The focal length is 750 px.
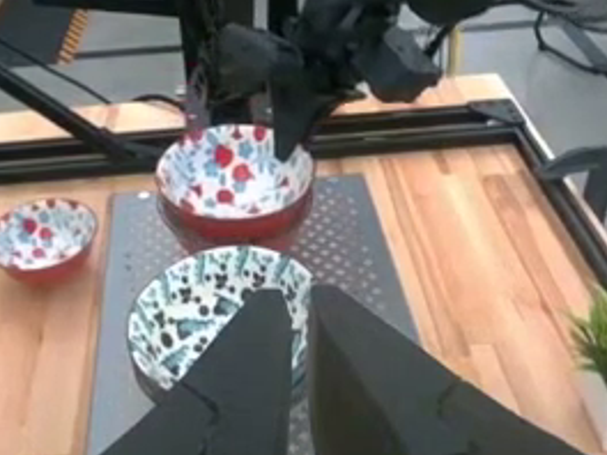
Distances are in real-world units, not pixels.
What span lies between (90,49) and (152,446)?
10.498ft

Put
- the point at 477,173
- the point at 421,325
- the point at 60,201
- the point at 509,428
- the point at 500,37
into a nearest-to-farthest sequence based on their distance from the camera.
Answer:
1. the point at 509,428
2. the point at 421,325
3. the point at 60,201
4. the point at 477,173
5. the point at 500,37

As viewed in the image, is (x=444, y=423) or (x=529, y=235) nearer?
(x=444, y=423)

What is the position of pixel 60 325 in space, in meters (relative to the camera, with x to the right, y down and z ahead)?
(-0.251, 0.100, 0.753)

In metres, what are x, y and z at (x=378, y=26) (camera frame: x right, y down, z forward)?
(0.052, -0.144, 0.534)

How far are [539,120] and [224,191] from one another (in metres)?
2.203

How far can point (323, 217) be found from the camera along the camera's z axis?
2.164 feet

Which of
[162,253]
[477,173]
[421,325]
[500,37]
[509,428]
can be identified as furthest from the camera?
[500,37]

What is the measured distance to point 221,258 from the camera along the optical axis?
490mm

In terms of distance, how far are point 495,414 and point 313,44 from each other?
49.5cm

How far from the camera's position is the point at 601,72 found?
9.286 ft

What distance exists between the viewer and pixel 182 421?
6.7cm

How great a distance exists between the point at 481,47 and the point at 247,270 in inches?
108.66

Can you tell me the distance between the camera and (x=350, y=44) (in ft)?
1.756

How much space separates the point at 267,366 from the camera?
0.256ft

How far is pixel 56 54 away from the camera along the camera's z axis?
3000 millimetres

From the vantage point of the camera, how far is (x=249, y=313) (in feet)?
0.306

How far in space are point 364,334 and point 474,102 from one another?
1001mm

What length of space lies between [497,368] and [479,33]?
104.73 inches

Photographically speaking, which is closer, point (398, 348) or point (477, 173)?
point (398, 348)

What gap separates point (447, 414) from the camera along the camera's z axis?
0.233 ft

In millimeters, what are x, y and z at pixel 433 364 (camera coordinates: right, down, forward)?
(14, 15, 82)
